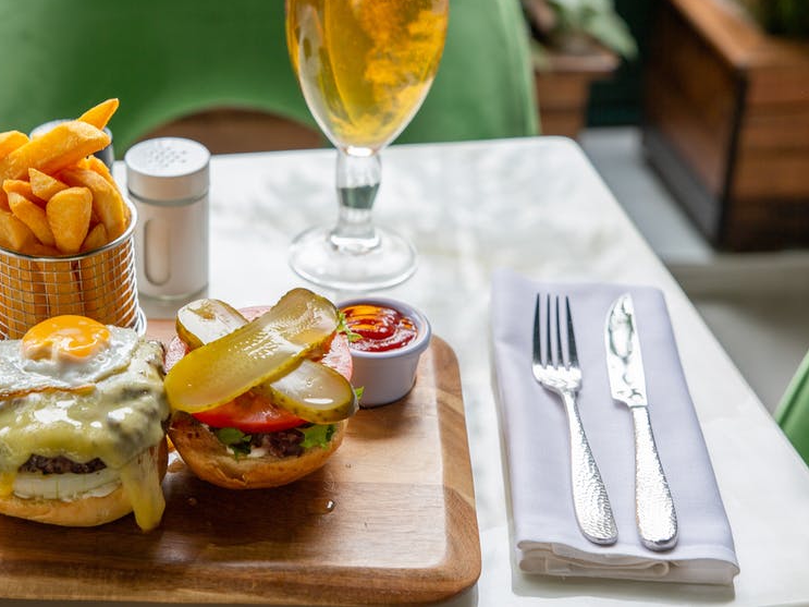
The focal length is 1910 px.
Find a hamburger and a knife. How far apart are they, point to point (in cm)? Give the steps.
Hamburger: pixel (63, 425), depth ≈ 95.6 cm
Knife: pixel (646, 446), depth ≈ 104.5 cm
Offset across the image ≈ 30.6 cm
Depth offset = 104.5 − 95.6 = 8.9 cm
Total distance = √(offset across the image² + depth offset²) = √(30.6² + 8.9²) = 31.9 cm
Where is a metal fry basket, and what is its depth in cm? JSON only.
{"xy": [13, 269], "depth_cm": 106.8}
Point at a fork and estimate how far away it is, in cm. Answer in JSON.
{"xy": [567, 386], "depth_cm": 110.2}
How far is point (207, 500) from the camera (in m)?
1.006
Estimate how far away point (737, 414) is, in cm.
110.7
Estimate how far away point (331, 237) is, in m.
1.266
